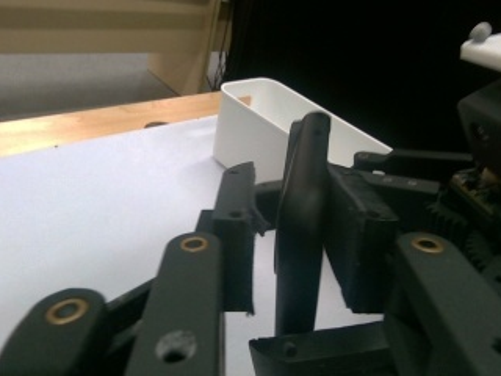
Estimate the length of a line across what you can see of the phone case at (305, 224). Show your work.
Physical size ≈ 1.4 cm
Opposite edges: (278, 221), (323, 226)
Size in the image = √((323 − 278)² + (226 − 221)²) = 45 px
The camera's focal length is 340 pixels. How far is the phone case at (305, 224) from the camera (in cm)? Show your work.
Distance from the camera = focal length × physical size ÷ size in the image = 340 × 1.4 ÷ 45 = 10.6 cm
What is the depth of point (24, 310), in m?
0.23
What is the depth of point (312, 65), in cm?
122.1
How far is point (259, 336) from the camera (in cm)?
26.4
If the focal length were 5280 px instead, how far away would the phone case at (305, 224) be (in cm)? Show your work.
Distance from the camera = focal length × physical size ÷ size in the image = 5280 × 1.4 ÷ 45 = 164.3 cm
